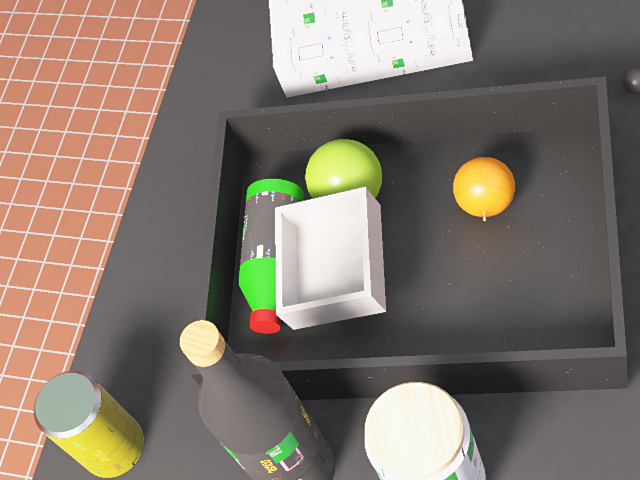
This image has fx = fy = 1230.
The z-distance from the camera to the tray at pixel 329,259 is 1.2 m.
Given the point at 523,234 and the bottle at pixel 255,411, the farther one from the lens is the point at 523,234.
Between the jar at pixel 421,436 and the point at 360,465, the nearer to the camera turns out to be the jar at pixel 421,436.
The point at 230,308 is at a depth of 1.3 m.
Along the camera's viewing axis, the point at 596,18 is 1.3 m out.
In camera coordinates, the point at 365,120 has a depth of 1.3 m.
From the look of it, the point at 242,129 is 1.3 m from the camera.
